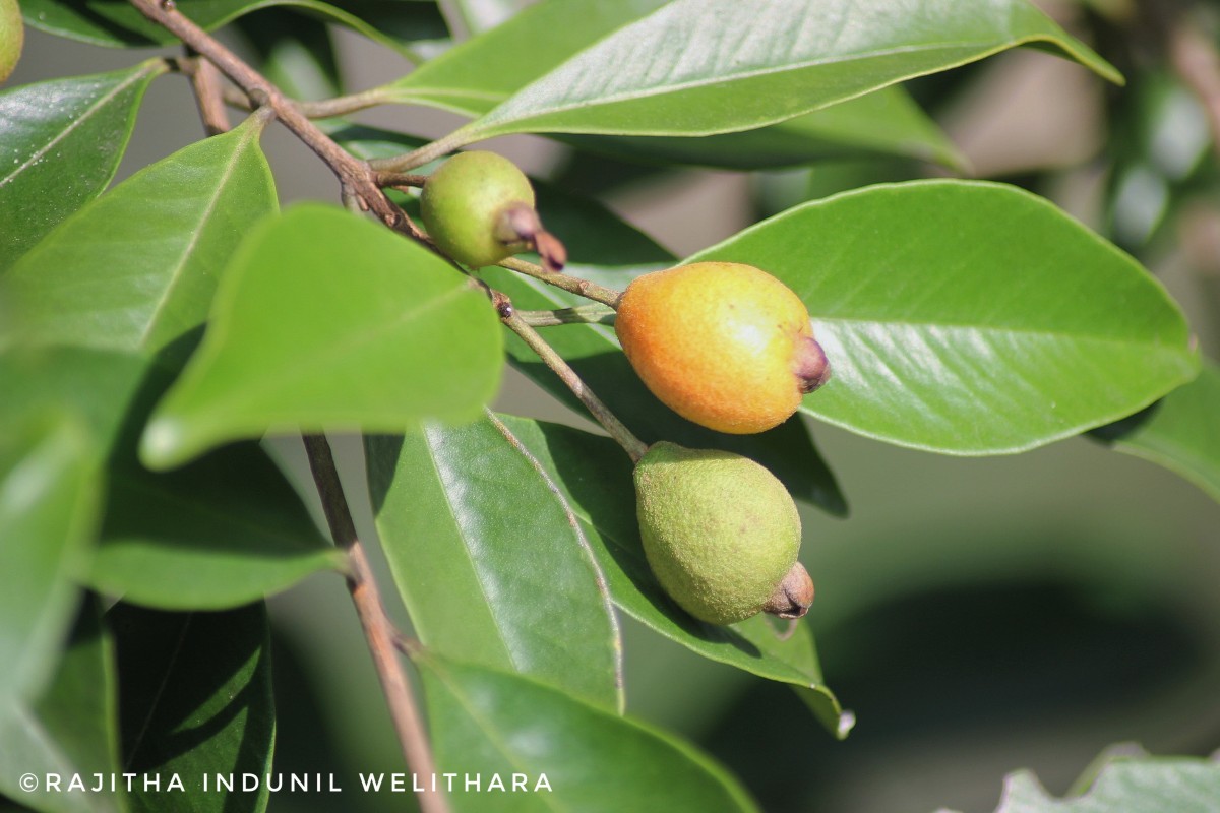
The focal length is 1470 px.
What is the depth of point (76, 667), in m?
0.161
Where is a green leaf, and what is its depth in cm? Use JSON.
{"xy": [969, 317], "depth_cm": 22.0}
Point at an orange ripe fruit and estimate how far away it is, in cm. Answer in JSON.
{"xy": [722, 346], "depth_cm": 18.0}
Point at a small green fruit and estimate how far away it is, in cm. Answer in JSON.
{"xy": [720, 534], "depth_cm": 18.8}
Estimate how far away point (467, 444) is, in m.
0.201
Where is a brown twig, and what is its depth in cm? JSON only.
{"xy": [568, 378], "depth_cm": 19.7}
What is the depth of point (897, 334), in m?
0.219
